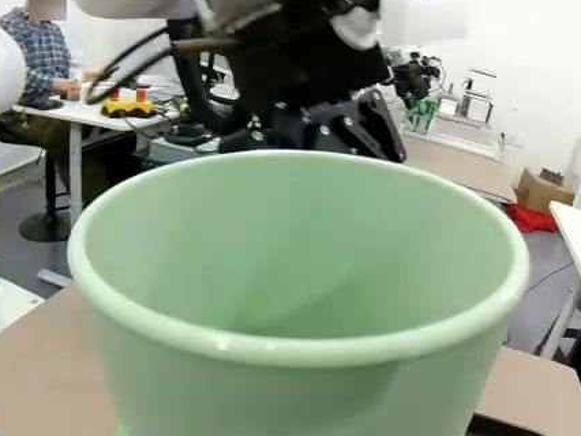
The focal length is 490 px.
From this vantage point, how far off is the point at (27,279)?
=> Roughly 207 centimetres.
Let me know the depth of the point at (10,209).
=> It's 269 centimetres away.
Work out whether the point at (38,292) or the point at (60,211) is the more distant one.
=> The point at (60,211), by depth.
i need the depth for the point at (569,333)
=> Roughly 209 centimetres from the viewpoint.
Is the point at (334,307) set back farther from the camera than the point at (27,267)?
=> No
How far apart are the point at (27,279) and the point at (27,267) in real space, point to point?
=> I get 11 centimetres.
